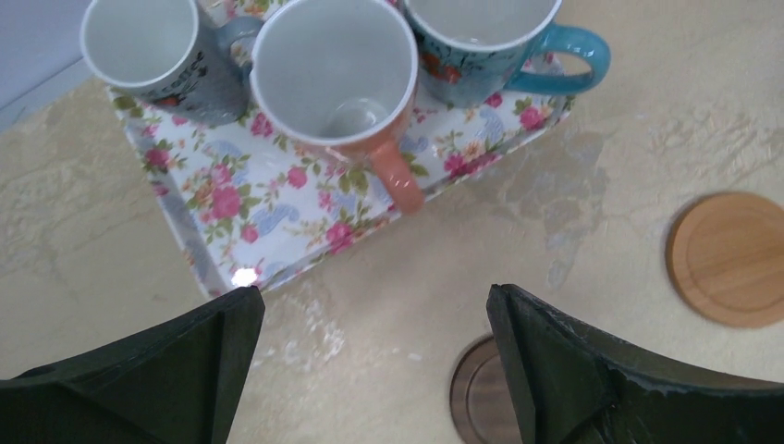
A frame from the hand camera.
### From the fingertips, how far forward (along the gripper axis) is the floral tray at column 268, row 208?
5 inches

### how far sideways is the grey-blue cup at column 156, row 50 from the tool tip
6 inches to the left

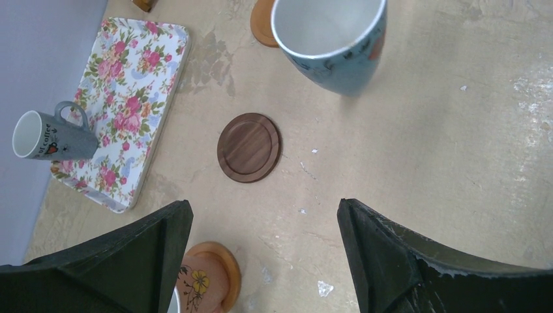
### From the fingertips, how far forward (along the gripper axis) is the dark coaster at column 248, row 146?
7 inches

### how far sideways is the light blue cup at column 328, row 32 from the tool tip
2 inches to the right

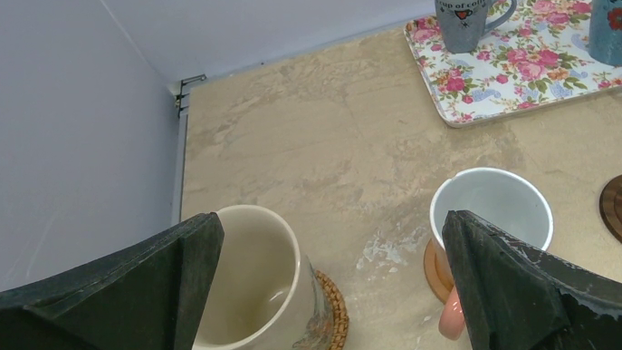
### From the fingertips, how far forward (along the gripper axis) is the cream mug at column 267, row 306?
2 inches

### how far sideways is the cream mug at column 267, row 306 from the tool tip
3 inches to the left

